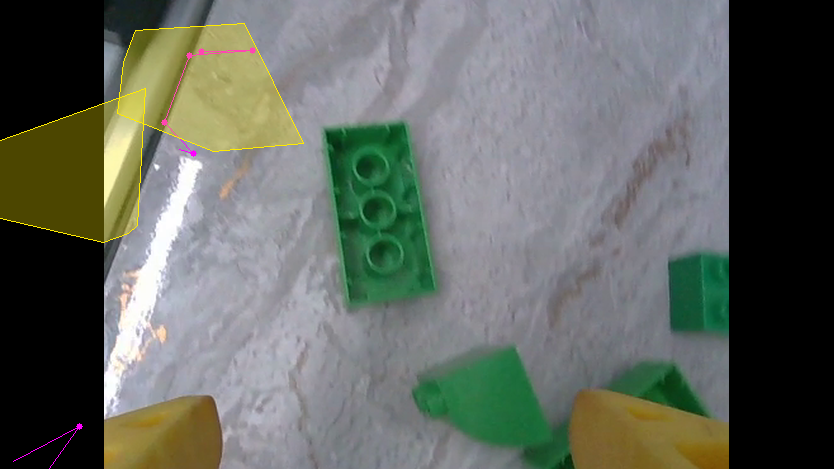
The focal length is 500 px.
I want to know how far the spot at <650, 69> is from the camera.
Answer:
240 mm
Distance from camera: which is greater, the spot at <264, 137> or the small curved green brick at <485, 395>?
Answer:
the spot at <264, 137>
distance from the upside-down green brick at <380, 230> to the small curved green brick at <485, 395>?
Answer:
66 mm
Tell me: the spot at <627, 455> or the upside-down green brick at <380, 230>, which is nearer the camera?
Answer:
the spot at <627, 455>
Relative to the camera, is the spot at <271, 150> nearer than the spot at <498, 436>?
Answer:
nope
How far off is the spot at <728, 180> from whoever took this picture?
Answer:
235 mm
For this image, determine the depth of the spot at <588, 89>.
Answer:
230 mm
